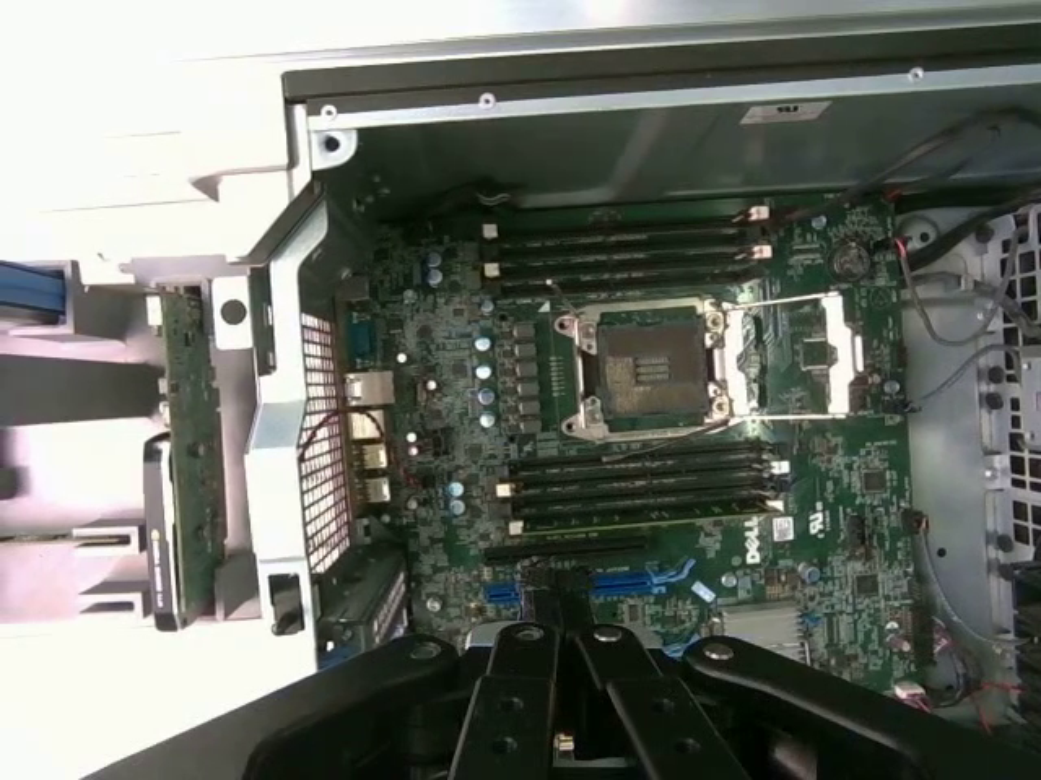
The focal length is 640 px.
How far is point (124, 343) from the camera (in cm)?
36.1
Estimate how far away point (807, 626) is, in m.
0.358
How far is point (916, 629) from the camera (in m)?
0.360
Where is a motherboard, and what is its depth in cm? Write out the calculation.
Position in the image: (644, 398)
Edges: (620, 207), (643, 634)
Apparent span = sqrt((643 - 620)^2 + (634 - 207)^2) = 428 px
Physical span: about 23.7 cm
Distance from the camera = focal length * physical span / apparent span = 640 * 23.7 / 428 = 35.4 cm
